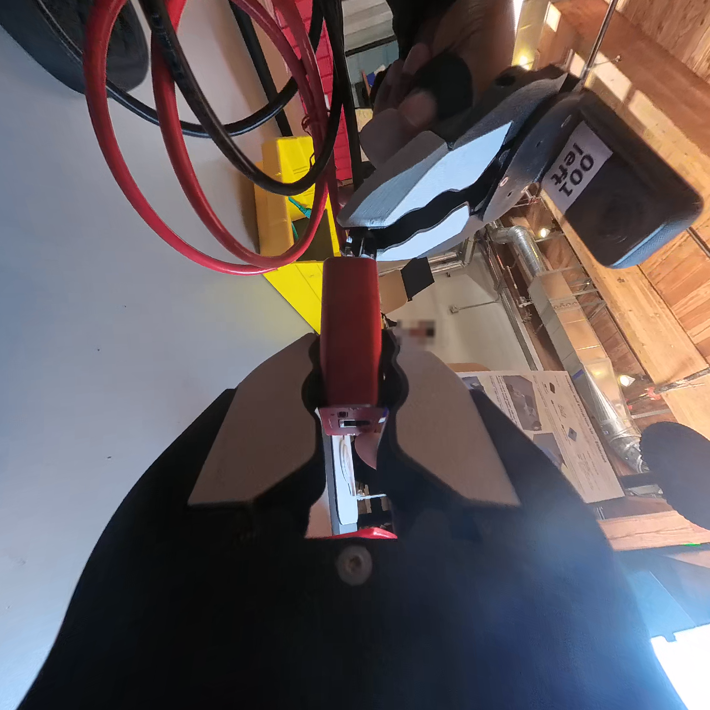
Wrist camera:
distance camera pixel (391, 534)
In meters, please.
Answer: 0.326
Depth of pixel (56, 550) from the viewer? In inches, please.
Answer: 4.7
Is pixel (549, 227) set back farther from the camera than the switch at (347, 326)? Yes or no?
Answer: yes
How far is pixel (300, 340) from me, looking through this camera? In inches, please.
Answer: 4.6
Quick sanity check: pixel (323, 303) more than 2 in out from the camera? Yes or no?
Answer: yes
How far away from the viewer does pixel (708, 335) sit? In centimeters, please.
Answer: 249.0
